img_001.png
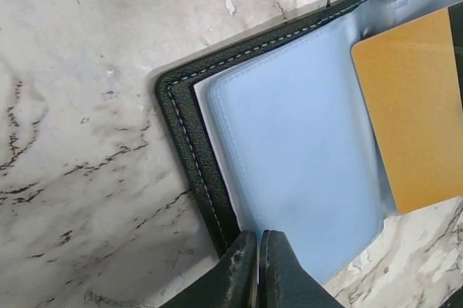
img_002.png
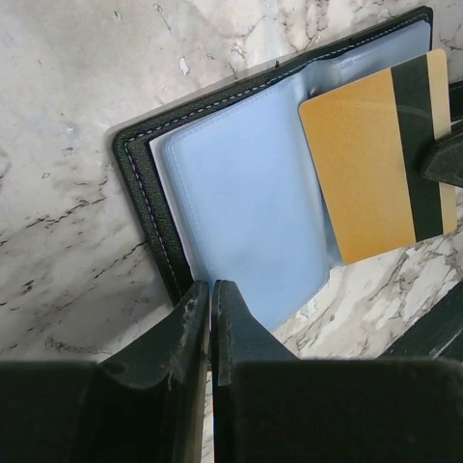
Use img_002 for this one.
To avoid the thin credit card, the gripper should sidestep left.
